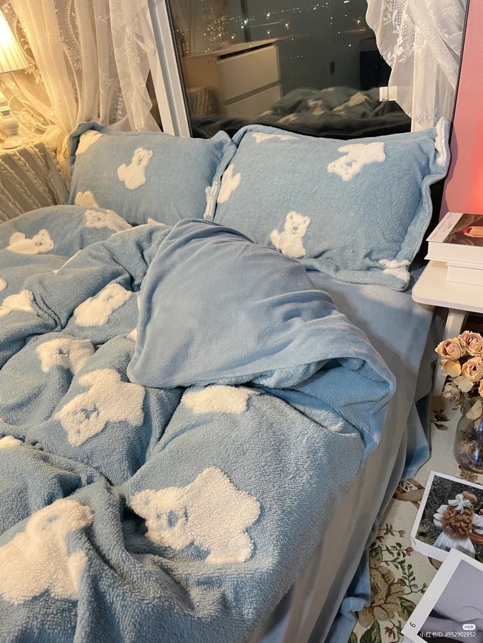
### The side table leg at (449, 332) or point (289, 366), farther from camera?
The side table leg at (449, 332)

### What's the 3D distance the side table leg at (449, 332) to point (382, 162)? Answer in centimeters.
56.4 cm

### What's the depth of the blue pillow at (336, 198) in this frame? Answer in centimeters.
200.3 cm

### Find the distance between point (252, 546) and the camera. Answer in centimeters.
132.5 cm

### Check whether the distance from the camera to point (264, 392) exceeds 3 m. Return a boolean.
False

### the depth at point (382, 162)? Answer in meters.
1.981 m

